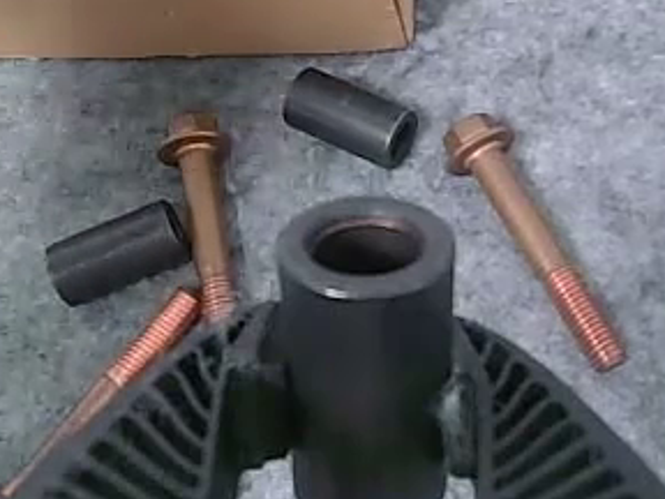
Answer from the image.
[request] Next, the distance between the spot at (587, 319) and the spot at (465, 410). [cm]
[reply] 15 cm
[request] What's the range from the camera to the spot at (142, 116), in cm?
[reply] 32 cm
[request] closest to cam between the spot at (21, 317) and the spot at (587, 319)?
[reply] the spot at (587, 319)
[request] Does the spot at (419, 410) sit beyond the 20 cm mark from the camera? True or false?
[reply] false
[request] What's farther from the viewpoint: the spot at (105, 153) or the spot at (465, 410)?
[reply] the spot at (105, 153)
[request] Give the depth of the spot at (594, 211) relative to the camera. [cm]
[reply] 28 cm
